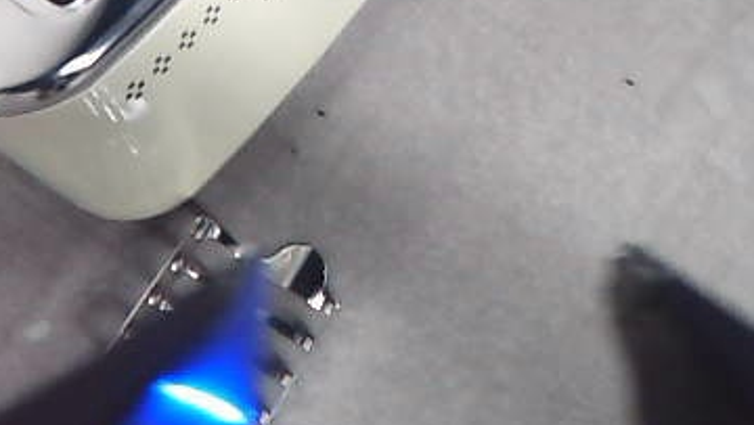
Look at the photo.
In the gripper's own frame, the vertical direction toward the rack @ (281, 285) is down.
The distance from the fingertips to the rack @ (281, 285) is 0.349 m.
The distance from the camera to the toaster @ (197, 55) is 0.374 m.
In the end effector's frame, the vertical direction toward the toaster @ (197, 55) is down.
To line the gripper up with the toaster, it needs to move 0.095 m left.
